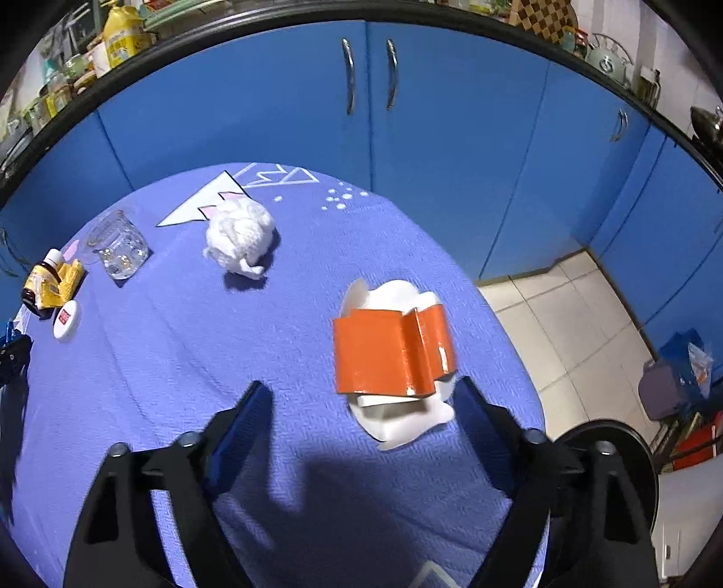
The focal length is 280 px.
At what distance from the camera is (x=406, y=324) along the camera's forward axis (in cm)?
10.3

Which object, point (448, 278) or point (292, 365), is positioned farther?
point (448, 278)

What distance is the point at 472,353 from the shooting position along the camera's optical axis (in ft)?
0.424

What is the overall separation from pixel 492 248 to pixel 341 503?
78.3 centimetres

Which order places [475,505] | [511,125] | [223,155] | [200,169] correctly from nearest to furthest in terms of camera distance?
1. [475,505]
2. [200,169]
3. [223,155]
4. [511,125]

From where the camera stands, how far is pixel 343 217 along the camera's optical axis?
186 mm

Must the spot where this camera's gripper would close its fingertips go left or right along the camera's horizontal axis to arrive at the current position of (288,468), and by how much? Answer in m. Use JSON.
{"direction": "left", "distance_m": 0.032}

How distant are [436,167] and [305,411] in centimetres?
47.7

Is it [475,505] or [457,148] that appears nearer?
[475,505]

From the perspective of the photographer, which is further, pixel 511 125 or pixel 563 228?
pixel 563 228

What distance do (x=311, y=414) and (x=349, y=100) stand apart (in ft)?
1.254

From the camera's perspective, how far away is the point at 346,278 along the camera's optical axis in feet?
0.512

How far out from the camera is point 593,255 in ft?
3.110

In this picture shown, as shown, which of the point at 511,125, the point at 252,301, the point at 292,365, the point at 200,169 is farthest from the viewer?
the point at 511,125

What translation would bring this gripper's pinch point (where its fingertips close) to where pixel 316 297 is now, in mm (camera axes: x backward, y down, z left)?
(-20, -42, 25)

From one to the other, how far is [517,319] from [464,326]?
0.824 metres

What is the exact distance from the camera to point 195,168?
12.14 inches

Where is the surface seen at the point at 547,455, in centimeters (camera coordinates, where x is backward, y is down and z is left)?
(-5.8, 4.2, -5.3)

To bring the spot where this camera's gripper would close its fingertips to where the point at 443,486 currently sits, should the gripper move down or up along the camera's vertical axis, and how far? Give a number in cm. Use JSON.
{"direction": "down", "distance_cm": 3.9}

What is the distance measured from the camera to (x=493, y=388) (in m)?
0.118

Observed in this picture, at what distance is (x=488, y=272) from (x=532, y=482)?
0.869 m

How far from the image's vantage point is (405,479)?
98 millimetres

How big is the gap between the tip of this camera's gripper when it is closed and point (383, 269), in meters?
0.066

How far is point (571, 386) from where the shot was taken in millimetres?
673

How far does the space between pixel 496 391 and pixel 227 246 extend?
6.26 inches

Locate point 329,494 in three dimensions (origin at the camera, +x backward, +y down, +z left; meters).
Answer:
(-0.095, 0.077, 0.013)

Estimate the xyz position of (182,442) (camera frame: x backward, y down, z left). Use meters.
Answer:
(-0.065, 0.042, 0.055)
